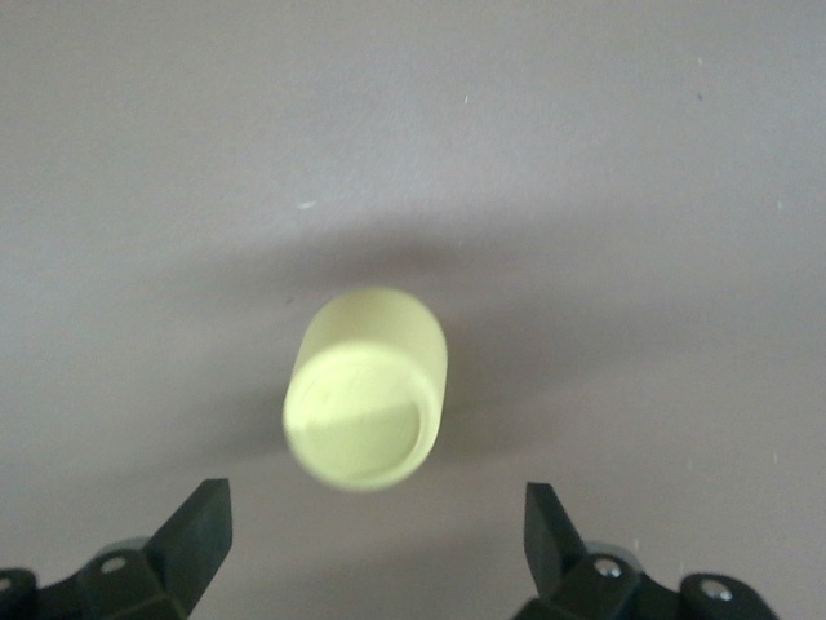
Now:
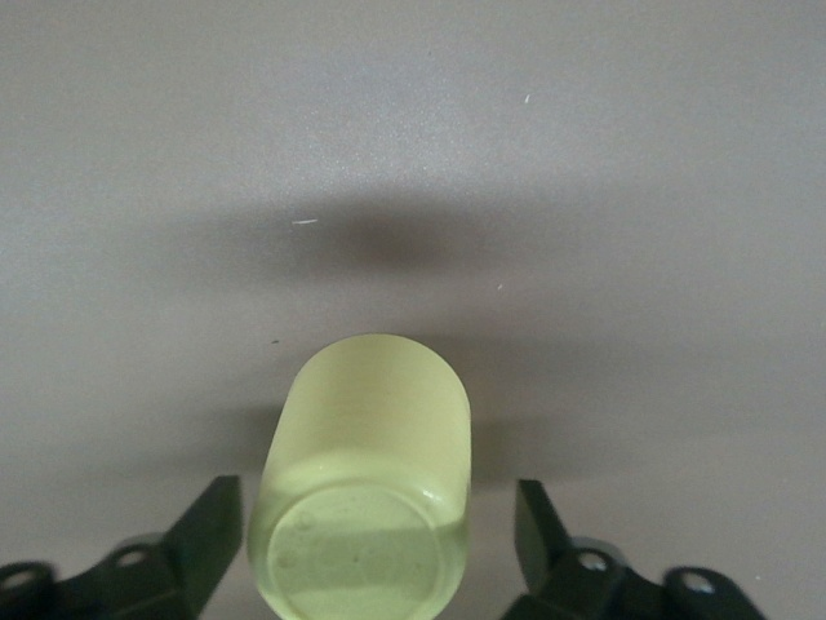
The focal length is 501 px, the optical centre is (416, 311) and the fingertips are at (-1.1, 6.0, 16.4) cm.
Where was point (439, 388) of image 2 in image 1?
[422, 322]
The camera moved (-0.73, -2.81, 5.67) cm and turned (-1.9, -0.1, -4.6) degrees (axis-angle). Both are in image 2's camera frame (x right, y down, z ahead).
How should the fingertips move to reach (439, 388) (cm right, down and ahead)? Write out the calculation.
Match in image 1: (422, 322)
Lens distortion: small
Corrected for the turn = (422, 322) rotated by (1.9, 0.1, 4.6) degrees = (423, 306)
Parallax in y = 306 - 388 = -82 px
Pixels from centre = 306 - 311 = -5 px
Depth = (focal length · move down - pixels from centre · move ahead) / parallax = (501 · (-2.81) - (-5) · 5.67) / (-82) = (-1407.81 - (-28.35)) / (-82) = -1379.46 / (-82) = 16.8 cm
Right of the camera = (x - centre x) · depth / focal length = (439 - 416) · 16.8 / 501 = 0.8 cm
Down from the camera = (y - centre y) · depth / focal length = (388 - 311) · 16.8 / 501 = 2.6 cm
Offset = (right, down, depth) - fingertips = (0.8, 2.6, 16.8) - (-1.1, 6.0, 16.4) = (1.9, -3.4, 0.4) cm
Would closing now pinch that exact spot? no
